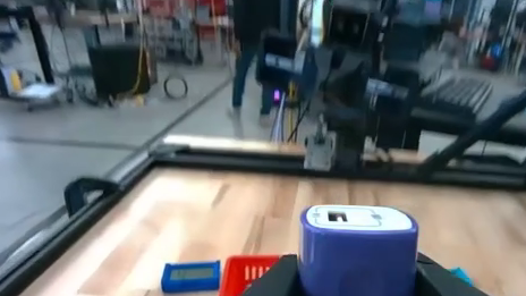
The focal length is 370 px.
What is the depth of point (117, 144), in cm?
290.4
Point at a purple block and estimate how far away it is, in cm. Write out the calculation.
Position in the image: (358, 239)
Opposite edges: (303, 285), (413, 289)
Size in pixels = √((413 − 303)² + (289 − 285)²) = 110 px
Physical size ≈ 2.6 cm
Distance from the camera = focal length × physical size ÷ size in pixels = 370 × 2.6 ÷ 110 = 8.7 cm
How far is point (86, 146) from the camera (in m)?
2.82
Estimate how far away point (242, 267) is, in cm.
37.4
